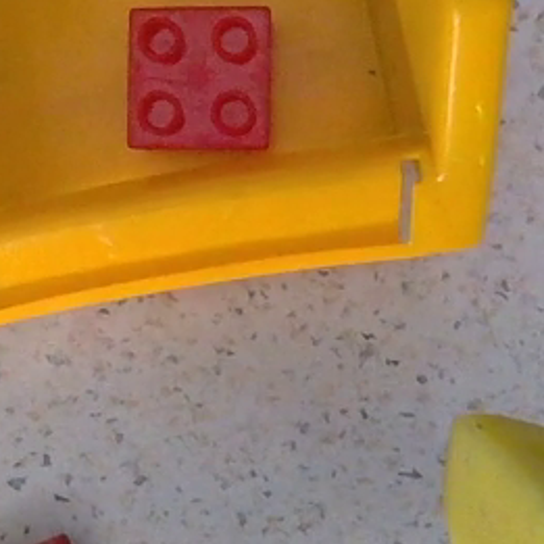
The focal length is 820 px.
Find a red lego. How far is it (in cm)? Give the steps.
Location: (201, 59)
Endpoints: (200, 7), (200, 149)
Apparent span = 149 − 7 = 142 px
Actual span ≈ 3.1 cm
Depth = focal length × actual span ÷ apparent span = 820 × 3.1 ÷ 142 = 17.9 cm
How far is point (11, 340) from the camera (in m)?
0.21
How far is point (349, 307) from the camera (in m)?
0.20
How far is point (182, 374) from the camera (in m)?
0.20
